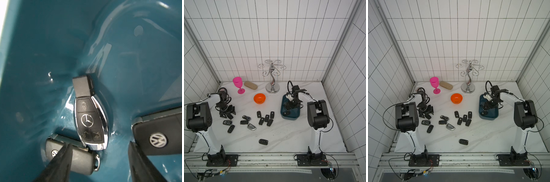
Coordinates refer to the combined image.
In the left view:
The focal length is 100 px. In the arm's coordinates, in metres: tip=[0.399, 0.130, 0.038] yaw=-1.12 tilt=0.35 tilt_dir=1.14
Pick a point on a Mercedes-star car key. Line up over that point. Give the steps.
Mercedes-star car key: at (90, 123)
Where the gripper would land: (101, 143)
Error right in the image ≈ -0.012 m
Error up in the image ≈ 0.019 m
Image right, in the arm's axes = (cos(yaw), sin(yaw)) = (cos(-1.12), sin(-1.12)) = (0.436, -0.900)
Image up, in the arm's axes = (-sin(yaw), cos(yaw)) = (0.900, 0.436)
Move = error right · image right + error up · image up = -0.012 · (0.436, -0.900) + 0.019 · (0.900, 0.436) = (0.012, 0.019) m
Goal = tip + move = (0.399, 0.130) + (0.012, 0.019) = (0.411, 0.149) m
Length of the move = √(0.012² + 0.019²) = 0.022 m
Already lined up (within 0.02 m)? 0.022 ≥ 0.02, so no
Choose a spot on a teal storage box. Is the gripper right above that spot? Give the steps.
Teal storage box: at (20, 63)
Where the gripper would land: (101, 143)
Error right in the image ≈ -0.037 m
Error up in the image ≈ 0.071 m
Image right, in the arm's axes = (cos(yaw), sin(yaw)) = (cos(-1.12), sin(-1.12)) = (0.436, -0.900)
Image up, in the arm's axes = (-sin(yaw), cos(yaw)) = (0.900, 0.436)
Move = error right · image right + error up · image up = -0.037 · (0.436, -0.900) + 0.071 · (0.900, 0.436) = (0.048, 0.064) m
Goal = tip + move = (0.399, 0.130) + (0.048, 0.064) = (0.447, 0.194) m
Length of the move = √(0.048² + 0.064²) = 0.080 m
Lined up (within 0.02 m)? 0.080 ≥ 0.02, so no
